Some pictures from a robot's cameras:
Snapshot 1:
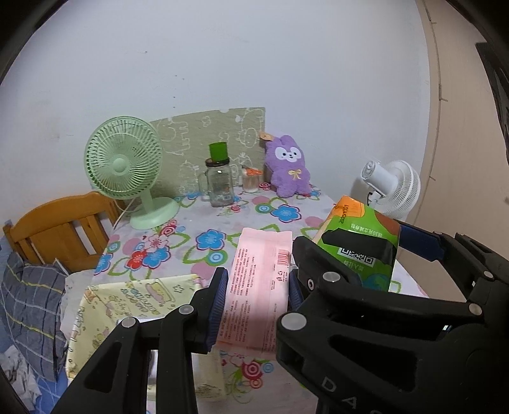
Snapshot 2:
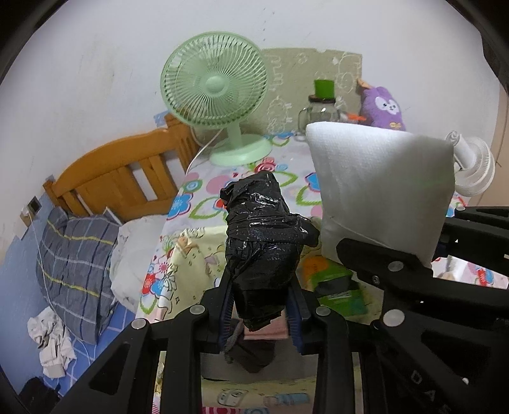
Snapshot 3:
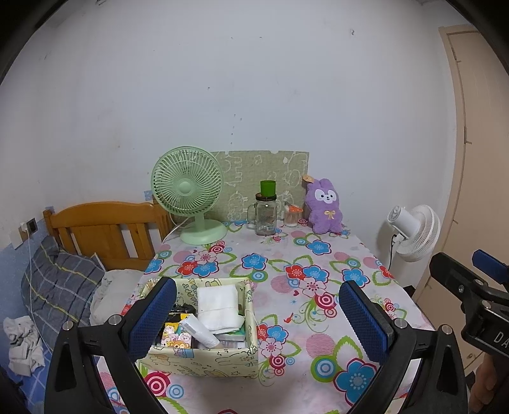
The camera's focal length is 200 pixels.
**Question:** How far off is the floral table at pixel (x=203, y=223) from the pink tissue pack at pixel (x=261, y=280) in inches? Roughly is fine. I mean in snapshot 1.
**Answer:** Roughly 17 inches in a straight line.

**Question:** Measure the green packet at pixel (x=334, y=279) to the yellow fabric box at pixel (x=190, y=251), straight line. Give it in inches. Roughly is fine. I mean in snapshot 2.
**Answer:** Somewhere around 6 inches.

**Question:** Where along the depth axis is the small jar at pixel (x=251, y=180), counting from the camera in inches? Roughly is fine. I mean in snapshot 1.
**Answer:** Estimated at 25 inches.

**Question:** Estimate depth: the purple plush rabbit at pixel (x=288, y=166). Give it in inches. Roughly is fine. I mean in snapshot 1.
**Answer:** I'd estimate 24 inches.

